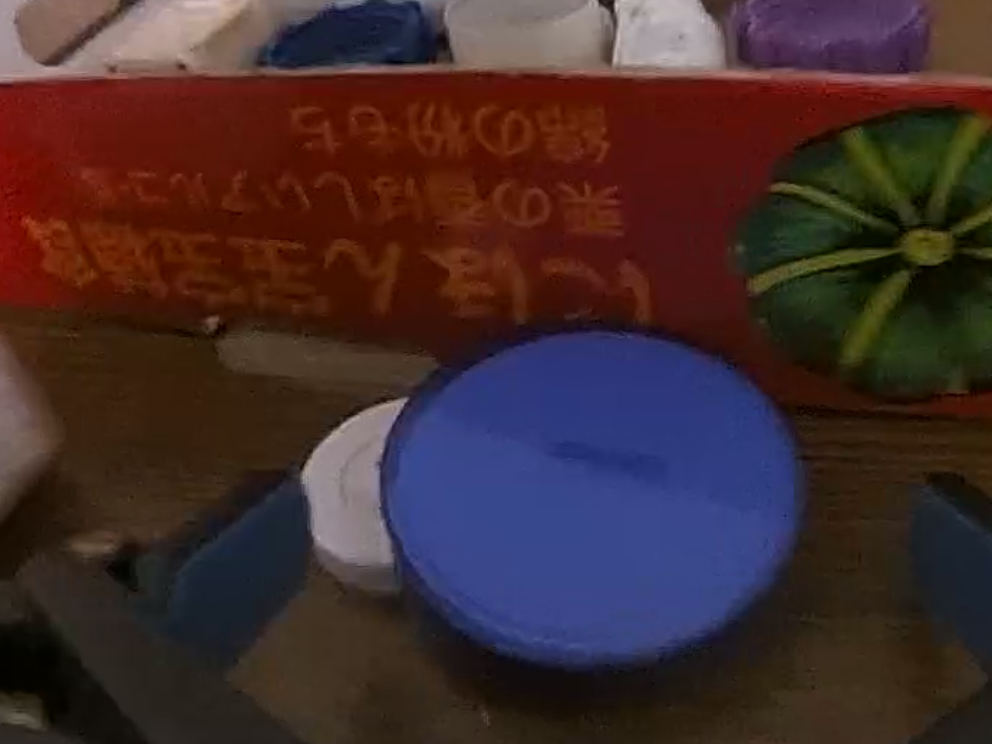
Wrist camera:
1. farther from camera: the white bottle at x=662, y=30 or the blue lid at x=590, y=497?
The white bottle.
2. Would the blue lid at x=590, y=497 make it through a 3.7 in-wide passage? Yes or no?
Yes.
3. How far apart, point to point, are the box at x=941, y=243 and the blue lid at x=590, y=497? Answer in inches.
2.6 in.
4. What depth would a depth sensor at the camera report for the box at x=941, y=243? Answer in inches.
6.3 in.
